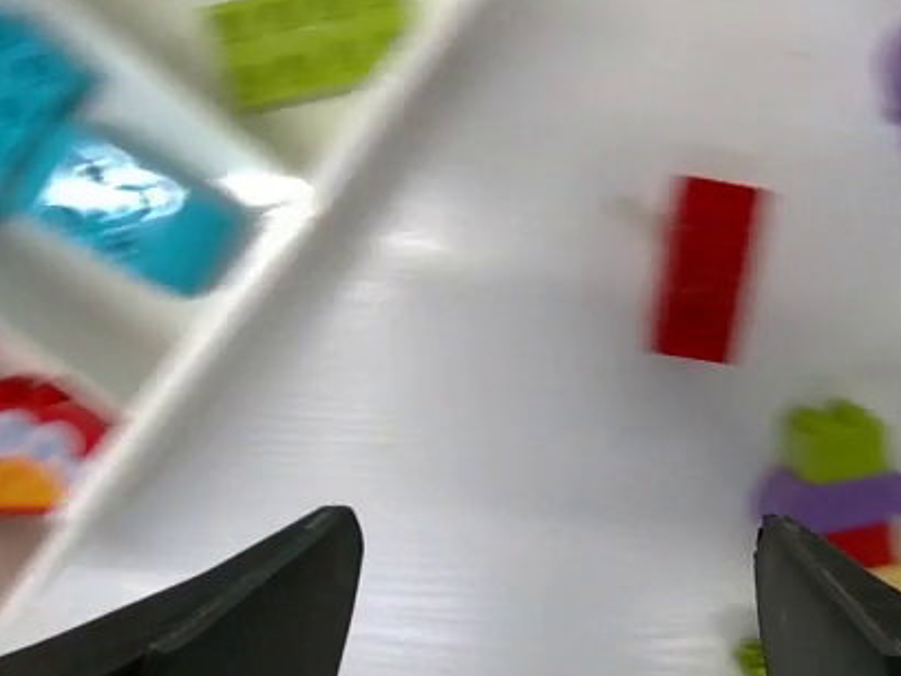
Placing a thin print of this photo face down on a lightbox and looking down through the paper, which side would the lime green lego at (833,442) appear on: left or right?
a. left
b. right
a. left

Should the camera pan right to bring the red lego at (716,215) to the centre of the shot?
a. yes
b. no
a. yes

